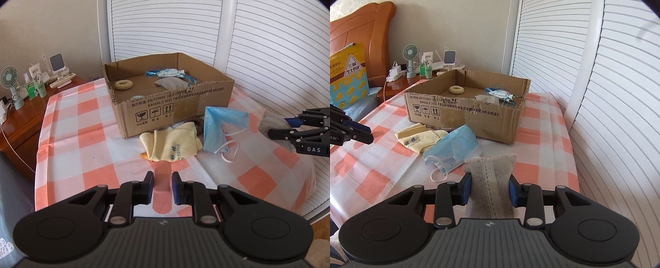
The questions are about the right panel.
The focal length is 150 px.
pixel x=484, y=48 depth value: 95.3 centimetres
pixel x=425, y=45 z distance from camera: 85.8 centimetres
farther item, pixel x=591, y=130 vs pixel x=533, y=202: pixel x=591, y=130
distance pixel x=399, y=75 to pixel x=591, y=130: 102.5 centimetres
